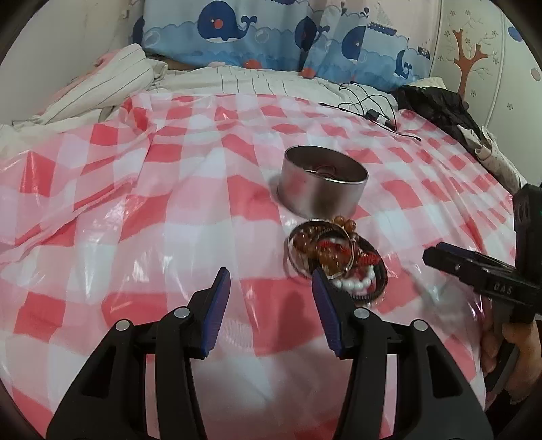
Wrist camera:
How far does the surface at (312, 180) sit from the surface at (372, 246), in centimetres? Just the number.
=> 9.2
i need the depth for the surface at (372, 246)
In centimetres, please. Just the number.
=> 19.5
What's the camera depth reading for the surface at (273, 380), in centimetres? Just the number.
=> 9.4
